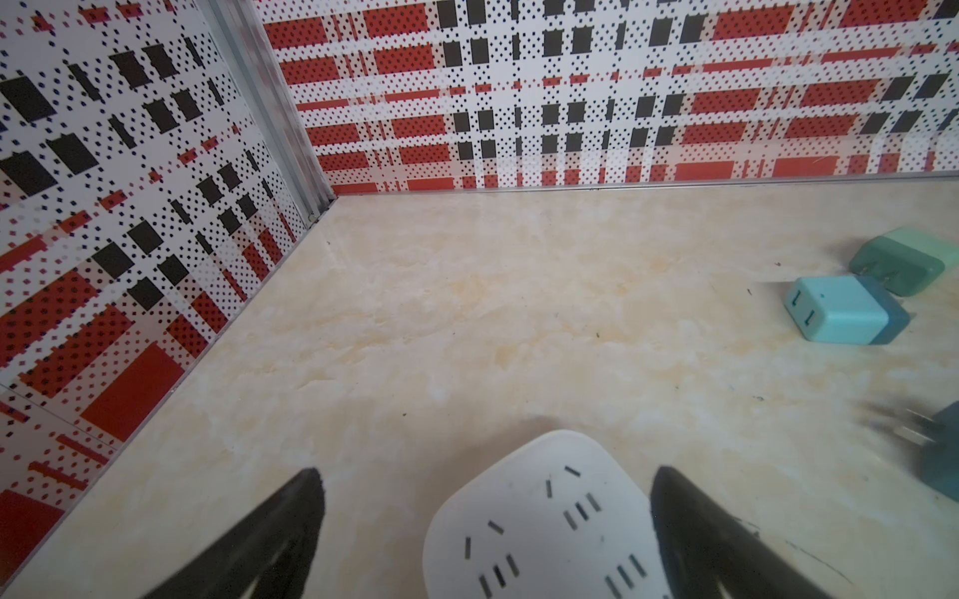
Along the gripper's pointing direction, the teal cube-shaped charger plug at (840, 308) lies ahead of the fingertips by 12 cm.
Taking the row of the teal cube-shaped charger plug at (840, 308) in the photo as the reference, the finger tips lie below it.
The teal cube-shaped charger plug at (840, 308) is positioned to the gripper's right.
